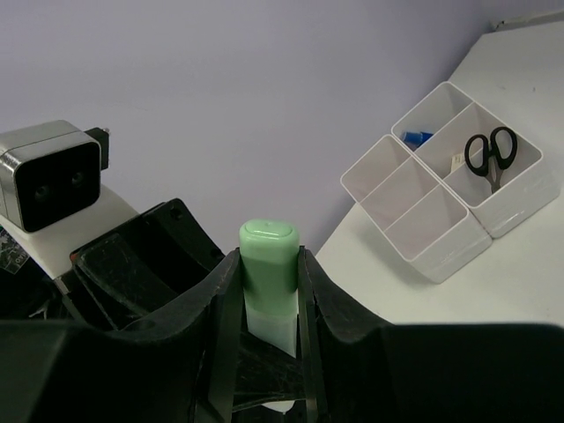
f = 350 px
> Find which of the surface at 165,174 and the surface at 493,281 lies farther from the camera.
the surface at 165,174
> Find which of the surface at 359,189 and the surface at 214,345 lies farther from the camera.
the surface at 359,189
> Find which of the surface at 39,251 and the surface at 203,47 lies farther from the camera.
the surface at 203,47
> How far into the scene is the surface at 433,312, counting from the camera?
roughly 43.7 cm
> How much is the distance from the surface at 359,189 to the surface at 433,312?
roughly 19.2 cm
